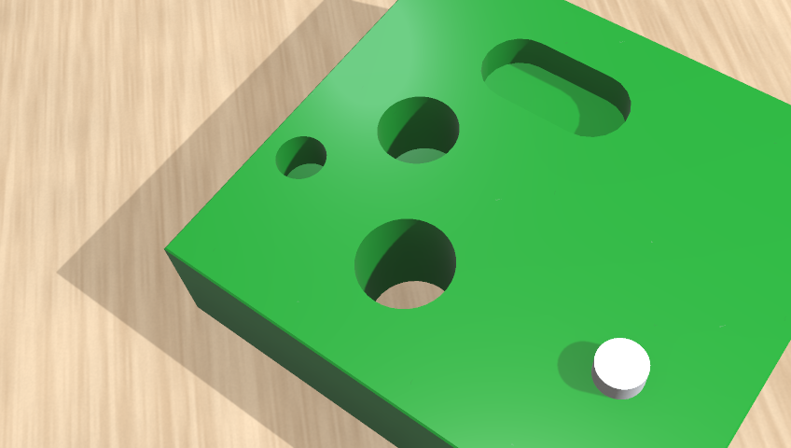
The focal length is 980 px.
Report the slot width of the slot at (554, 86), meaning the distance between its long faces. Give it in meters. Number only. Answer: 0.02
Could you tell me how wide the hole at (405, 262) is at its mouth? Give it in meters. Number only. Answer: 0.03
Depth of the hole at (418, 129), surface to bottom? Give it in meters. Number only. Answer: 0.03
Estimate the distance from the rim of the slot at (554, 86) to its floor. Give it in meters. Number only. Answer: 0.01
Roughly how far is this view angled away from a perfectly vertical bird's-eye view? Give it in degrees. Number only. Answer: 31
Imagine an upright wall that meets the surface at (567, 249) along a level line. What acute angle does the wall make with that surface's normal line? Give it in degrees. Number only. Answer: 0
